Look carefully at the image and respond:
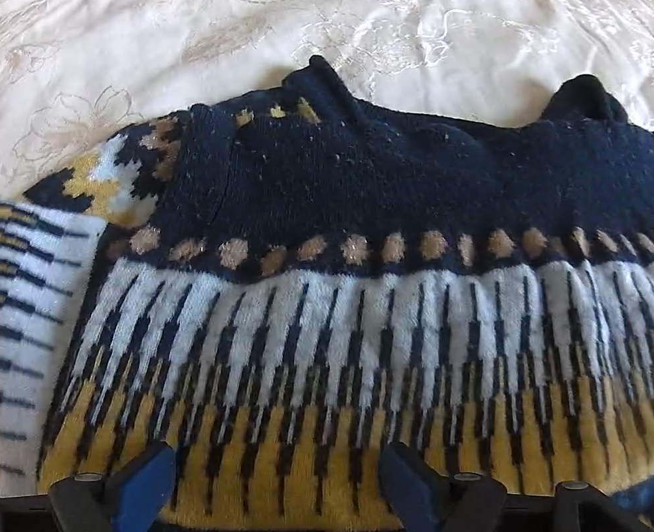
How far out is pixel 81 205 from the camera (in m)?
0.19

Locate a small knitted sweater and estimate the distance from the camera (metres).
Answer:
(384, 322), 0.171 metres

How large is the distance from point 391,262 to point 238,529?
4.26 inches

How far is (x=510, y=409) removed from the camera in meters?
0.16

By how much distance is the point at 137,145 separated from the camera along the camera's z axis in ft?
0.69

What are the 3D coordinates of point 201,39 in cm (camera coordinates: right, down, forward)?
(-6.9, -13.5, 26.3)

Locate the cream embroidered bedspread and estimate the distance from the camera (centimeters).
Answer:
(84,30), 26.8 centimeters

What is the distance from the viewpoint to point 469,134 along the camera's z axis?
0.23 metres

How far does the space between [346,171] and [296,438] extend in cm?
11.0

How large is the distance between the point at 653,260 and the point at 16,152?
313mm

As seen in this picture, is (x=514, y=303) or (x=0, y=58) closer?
(x=514, y=303)

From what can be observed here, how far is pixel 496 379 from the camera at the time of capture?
0.16m

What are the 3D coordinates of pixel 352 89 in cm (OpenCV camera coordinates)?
(1.4, -9.3, 24.9)

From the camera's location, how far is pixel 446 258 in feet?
0.61

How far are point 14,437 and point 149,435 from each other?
52 millimetres

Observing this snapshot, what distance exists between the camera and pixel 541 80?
10.73 inches

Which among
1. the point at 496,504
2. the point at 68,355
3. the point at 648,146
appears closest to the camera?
the point at 496,504

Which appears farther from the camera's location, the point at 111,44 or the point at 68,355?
the point at 111,44

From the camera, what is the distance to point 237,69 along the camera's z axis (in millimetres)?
247
